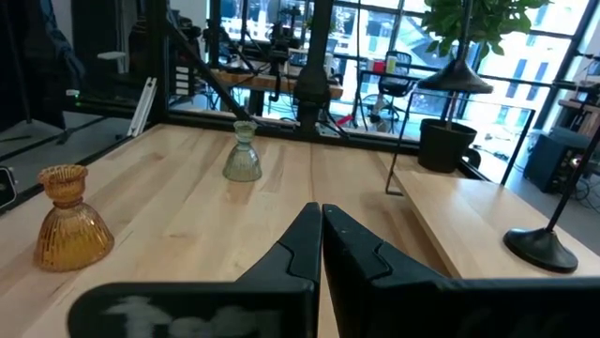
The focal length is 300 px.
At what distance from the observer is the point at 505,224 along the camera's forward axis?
0.410 meters

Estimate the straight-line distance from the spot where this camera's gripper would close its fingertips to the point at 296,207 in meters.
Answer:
0.365

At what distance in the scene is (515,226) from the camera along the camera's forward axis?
0.407 metres

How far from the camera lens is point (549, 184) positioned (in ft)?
10.151

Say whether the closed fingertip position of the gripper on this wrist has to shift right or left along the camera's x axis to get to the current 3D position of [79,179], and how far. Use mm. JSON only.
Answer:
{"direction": "left", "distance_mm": 219}

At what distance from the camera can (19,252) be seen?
0.309 metres

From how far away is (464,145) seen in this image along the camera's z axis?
672 mm

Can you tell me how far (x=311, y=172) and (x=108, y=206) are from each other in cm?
34.4

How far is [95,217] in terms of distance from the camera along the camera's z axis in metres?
0.320

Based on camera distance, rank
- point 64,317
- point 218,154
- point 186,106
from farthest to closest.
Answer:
point 186,106
point 218,154
point 64,317

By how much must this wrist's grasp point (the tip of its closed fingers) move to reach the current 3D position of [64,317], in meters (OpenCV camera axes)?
(-0.204, 0.105, 0.142)

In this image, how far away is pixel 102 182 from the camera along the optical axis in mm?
459

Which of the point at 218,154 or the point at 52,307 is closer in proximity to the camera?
the point at 52,307

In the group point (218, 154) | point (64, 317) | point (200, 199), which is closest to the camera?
point (64, 317)

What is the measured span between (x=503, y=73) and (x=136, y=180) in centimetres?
463.5

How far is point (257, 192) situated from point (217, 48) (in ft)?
4.305

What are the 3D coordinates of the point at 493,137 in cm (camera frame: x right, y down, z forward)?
(239.1, -38.0, 369.2)

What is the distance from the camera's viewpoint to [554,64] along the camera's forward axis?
3.824 meters

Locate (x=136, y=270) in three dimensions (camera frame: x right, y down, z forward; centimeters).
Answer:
(-16.4, 10.4, 30.9)

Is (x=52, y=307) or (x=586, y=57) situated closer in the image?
(x=52, y=307)

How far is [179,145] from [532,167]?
3.923 meters

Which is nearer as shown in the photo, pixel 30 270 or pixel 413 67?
pixel 30 270

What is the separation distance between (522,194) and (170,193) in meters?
3.458

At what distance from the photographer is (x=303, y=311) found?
0.114 feet

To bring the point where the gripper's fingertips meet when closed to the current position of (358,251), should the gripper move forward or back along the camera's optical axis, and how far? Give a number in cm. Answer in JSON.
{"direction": "back", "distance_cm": 3.8}

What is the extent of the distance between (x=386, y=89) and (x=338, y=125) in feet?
9.936

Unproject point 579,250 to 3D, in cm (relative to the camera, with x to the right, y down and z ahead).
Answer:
(34.5, 9.9, 36.9)
